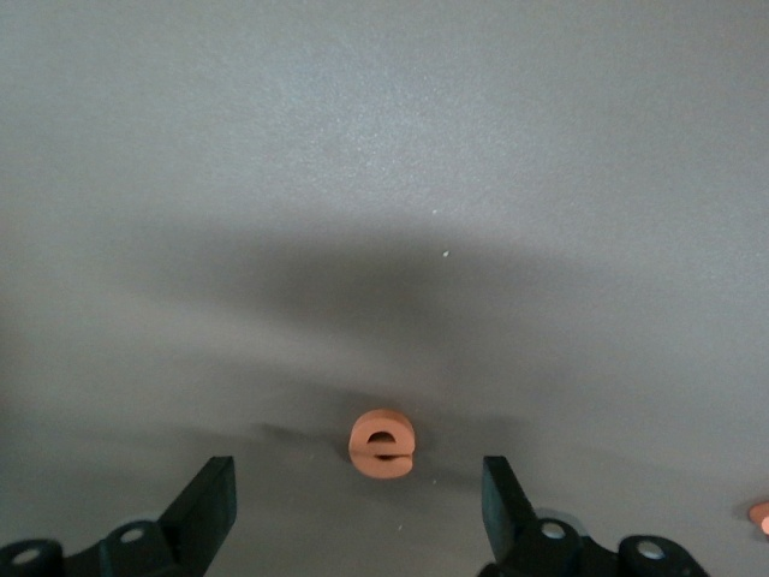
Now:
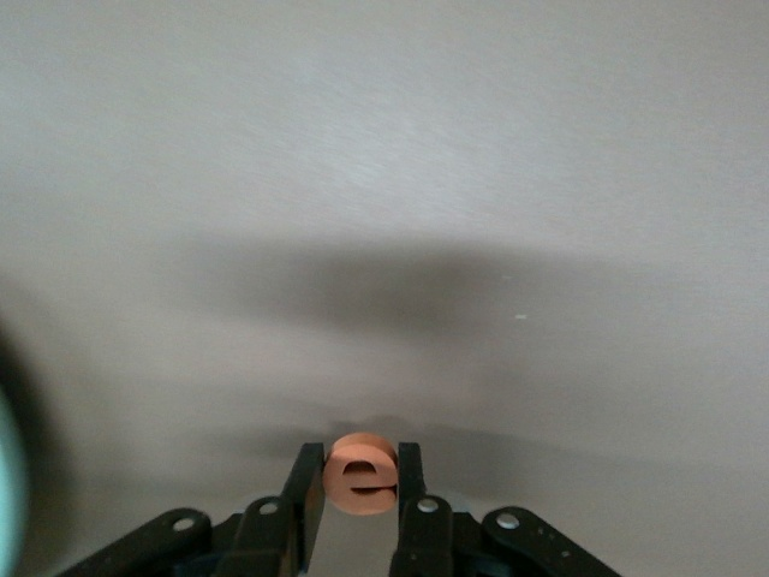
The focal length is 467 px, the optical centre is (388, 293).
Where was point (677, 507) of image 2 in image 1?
[585, 459]
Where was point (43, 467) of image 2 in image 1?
out of view
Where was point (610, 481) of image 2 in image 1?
[524, 430]
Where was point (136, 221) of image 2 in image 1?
[44, 116]
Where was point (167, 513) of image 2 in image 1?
on the gripper
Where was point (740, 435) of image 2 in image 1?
[650, 392]
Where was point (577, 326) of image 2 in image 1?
[504, 270]
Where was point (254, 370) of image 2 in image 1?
[168, 291]
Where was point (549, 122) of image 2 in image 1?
[493, 55]
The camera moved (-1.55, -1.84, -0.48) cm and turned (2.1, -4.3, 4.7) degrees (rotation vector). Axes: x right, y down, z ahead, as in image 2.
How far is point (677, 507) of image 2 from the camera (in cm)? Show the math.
Same point in image 1: (585, 459)
Lens distortion: small
Without the rotation = (585, 459) rotated by (-2.1, 4.3, -4.7) degrees = (645, 466)
Disparity in y = 466 - 507 = -41 px
Pixels from centre = 466 - 293 = 173 px
Depth = (focal length * move down - pixels from centre * move ahead) / disparity = (467 * (-1.84) - 173 * (-0.48)) / (-41) = (-859.28 - (-83.04)) / (-41) = -776.24 / (-41) = 18.9 cm
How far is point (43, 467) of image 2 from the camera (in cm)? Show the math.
Same point in image 1: out of view, so can't triangulate
Depth ≈ 19.1 cm
